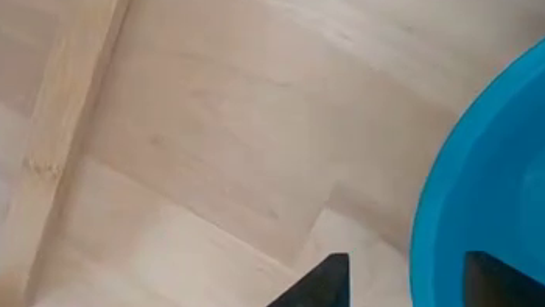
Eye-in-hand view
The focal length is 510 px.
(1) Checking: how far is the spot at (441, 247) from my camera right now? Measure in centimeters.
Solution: approx. 13.9 cm
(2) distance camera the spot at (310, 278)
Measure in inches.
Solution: approx. 3.5 in
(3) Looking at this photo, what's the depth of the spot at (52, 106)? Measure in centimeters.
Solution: approx. 23.0 cm
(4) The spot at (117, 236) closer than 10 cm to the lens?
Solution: no
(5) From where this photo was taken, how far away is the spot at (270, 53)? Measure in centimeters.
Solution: approx. 20.3 cm
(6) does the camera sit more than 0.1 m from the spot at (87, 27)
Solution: yes
